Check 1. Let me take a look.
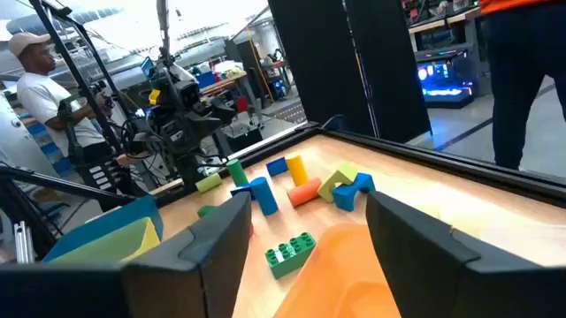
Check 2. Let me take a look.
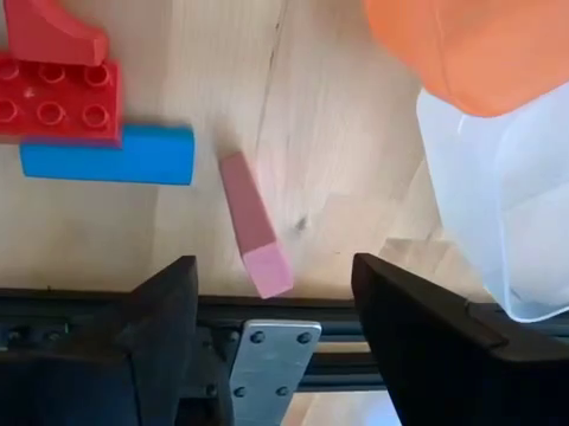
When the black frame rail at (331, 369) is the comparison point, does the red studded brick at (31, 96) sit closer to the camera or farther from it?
Closer.

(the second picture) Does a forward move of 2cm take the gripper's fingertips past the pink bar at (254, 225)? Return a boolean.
False

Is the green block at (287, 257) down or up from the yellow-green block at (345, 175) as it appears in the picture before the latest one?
Down.

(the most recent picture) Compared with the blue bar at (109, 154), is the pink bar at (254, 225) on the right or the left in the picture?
Right.

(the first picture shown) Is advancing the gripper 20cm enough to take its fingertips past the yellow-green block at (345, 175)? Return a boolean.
False

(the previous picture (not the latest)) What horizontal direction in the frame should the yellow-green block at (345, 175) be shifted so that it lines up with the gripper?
Left.

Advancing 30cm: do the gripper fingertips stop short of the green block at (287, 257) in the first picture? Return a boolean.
False

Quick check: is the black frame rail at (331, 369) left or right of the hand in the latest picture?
Right.

